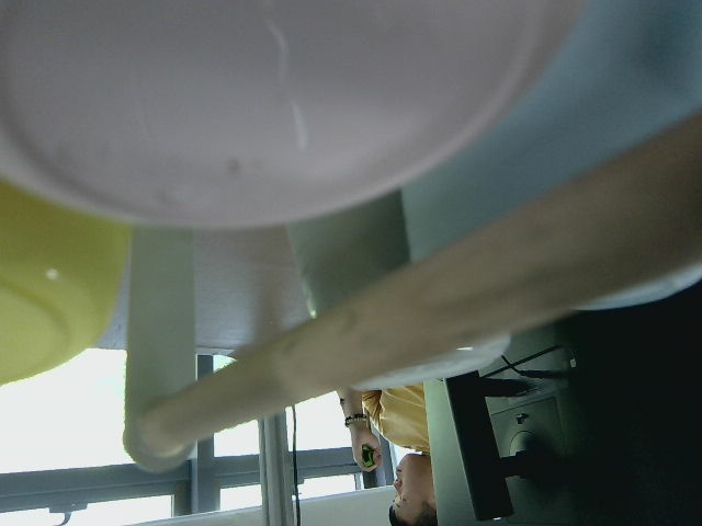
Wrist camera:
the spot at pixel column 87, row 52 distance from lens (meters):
0.033
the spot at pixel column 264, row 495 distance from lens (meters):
0.640
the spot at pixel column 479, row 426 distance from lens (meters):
0.534
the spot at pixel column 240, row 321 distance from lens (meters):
0.573
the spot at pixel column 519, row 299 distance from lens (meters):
0.054
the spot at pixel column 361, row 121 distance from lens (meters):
0.047
